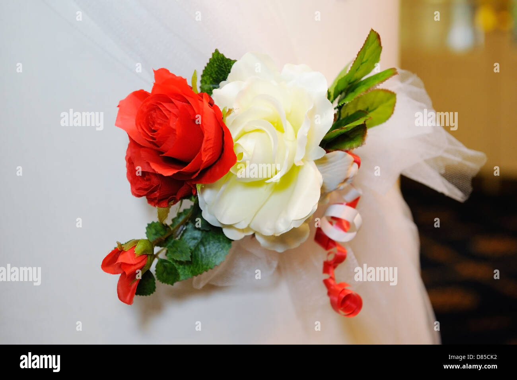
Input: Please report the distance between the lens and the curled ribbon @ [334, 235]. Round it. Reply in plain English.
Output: Relative to the camera, the curled ribbon @ [334, 235] sits at a depth of 38 centimeters.
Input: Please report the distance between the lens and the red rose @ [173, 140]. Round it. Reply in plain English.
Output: Relative to the camera, the red rose @ [173, 140] sits at a depth of 32 centimeters.
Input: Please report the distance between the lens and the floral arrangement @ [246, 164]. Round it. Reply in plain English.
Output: Relative to the camera, the floral arrangement @ [246, 164] sits at a depth of 33 centimeters.
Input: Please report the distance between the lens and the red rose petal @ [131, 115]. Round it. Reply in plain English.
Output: Relative to the camera, the red rose petal @ [131, 115] sits at a depth of 33 centimeters.
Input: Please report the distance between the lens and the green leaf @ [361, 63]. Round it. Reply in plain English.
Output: Relative to the camera, the green leaf @ [361, 63] sits at a depth of 36 centimeters.
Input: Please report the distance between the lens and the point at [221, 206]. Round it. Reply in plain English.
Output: Relative to the camera, the point at [221, 206] sits at a depth of 34 centimeters.
